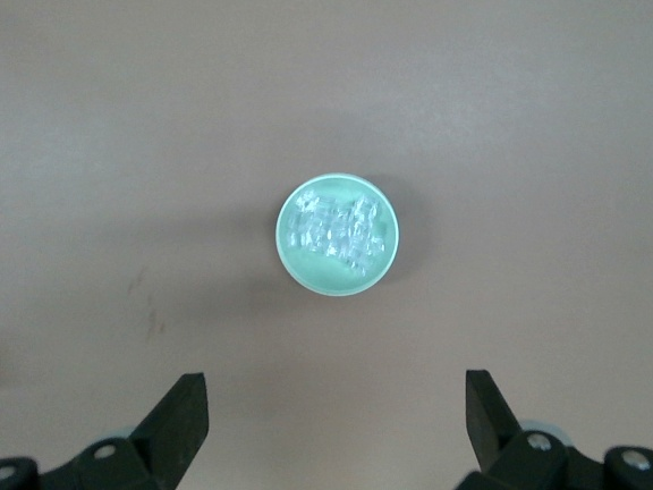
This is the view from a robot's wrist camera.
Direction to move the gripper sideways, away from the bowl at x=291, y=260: right.
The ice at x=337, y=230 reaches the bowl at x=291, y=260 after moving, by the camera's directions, 5 cm to the left, 3 cm down and 1 cm back.
